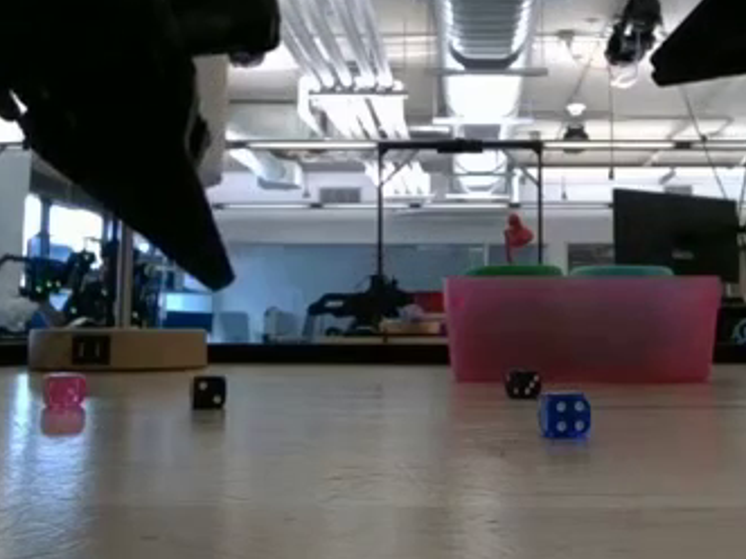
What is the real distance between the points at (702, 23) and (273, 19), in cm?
26.7
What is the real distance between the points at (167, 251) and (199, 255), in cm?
1.2
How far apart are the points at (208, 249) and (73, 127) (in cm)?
6.4
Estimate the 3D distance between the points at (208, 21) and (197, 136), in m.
0.053
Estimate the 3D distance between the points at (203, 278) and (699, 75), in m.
0.350
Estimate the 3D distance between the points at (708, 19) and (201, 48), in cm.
29.8
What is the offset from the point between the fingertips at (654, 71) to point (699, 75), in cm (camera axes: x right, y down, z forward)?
3.2, 0.1, 0.6
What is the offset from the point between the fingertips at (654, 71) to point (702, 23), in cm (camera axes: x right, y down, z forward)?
2.1, -2.1, -3.1
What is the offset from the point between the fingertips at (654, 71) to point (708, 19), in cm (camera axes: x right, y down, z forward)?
2.5, -2.4, -3.1
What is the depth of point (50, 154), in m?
0.253
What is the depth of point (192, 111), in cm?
28.3
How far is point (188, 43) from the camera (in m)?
0.320
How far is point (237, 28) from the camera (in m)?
0.314
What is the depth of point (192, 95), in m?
0.273
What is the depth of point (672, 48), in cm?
46.0
